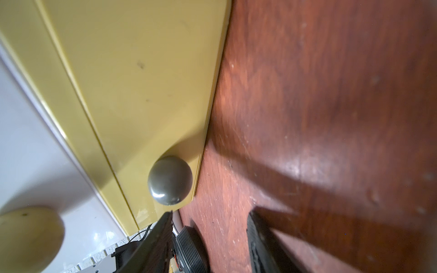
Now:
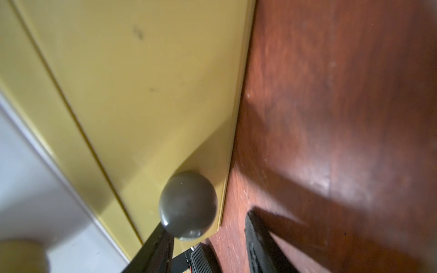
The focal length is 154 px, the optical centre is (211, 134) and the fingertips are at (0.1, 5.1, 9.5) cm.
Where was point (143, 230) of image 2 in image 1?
[132, 201]
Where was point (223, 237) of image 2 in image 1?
[207, 213]
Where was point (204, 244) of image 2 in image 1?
[189, 227]
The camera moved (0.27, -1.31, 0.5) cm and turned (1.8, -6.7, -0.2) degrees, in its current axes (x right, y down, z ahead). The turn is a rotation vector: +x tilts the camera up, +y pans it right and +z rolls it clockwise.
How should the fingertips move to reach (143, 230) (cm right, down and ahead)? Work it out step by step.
In image 1: (132, 201)
Lens distortion: small
Without the rotation = (132, 201) rotated by (-1.8, 6.7, 0.2) degrees = (152, 203)
Shift in y = 203 - 230 = -27 px
Pixels from centre = 203 - 134 = 69 px
Depth = (focal length * move down - pixels from centre * move ahead) / shift = (154 * (-1.31) - 69 * 0.5) / (-27) = (-201.74 - 34.5) / (-27) = -236.24 / (-27) = 8.7 cm
Right of the camera: about -3.9 cm
Down from the camera: about 5.1 cm
From the fingertips = (right, down, depth) - fingertips = (-3.9, 5.1, 8.7) - (0.1, 5.1, 9.5) = (-4.0, 0.0, -0.8) cm
Between the fingers? maybe
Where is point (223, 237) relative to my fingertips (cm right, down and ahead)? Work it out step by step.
In image 1: (207, 213)
Lens distortion: small
Without the rotation = (207, 213) rotated by (-1.8, 6.7, 0.2) degrees = (225, 220)
Shift in y = 220 - 237 = -17 px
Pixels from centre = 220 - 134 = 86 px
Depth = (focal length * move down - pixels from centre * move ahead) / shift = (154 * (-1.31) - 86 * 0.5) / (-17) = (-201.74 - 43) / (-17) = -244.74 / (-17) = 14.4 cm
Right of the camera: about 1.1 cm
Down from the camera: about 9.0 cm
From the fingertips = (right, down, depth) - fingertips = (1.1, 9.0, 14.4) - (0.1, 5.1, 9.5) = (1.0, 3.9, 4.9) cm
Between the fingers? no
